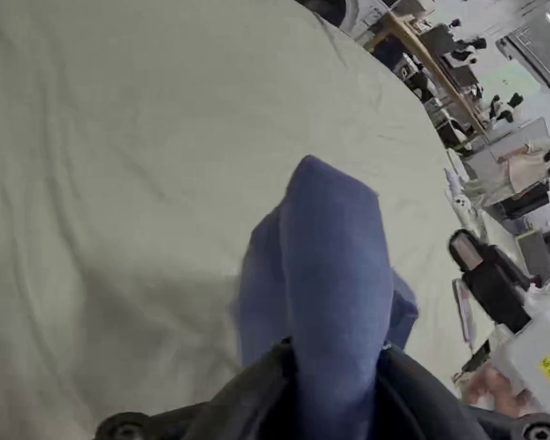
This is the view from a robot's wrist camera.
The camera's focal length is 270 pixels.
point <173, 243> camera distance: 232 mm.
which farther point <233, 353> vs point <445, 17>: Point <445, 17>.
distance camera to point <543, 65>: 4098 mm.
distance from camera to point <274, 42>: 477 mm.
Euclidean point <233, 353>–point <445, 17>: 7319 mm.
